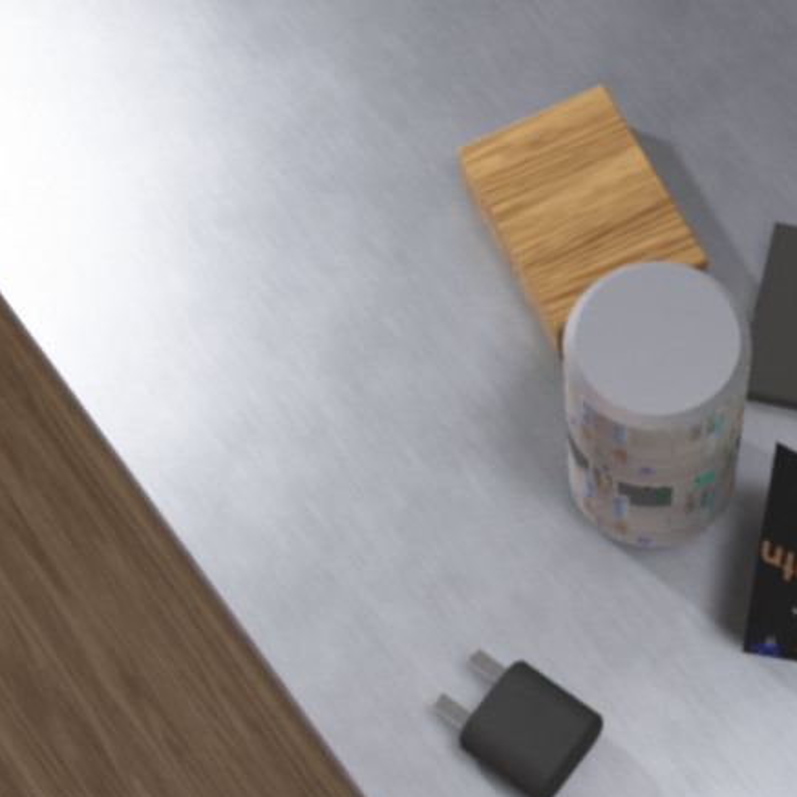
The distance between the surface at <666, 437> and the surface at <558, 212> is 166 mm.
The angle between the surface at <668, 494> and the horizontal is 90°.
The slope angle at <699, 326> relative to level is 0°.
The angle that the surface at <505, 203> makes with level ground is 0°.
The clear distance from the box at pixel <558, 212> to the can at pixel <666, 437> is 30 mm.
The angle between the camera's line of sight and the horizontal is 65°.
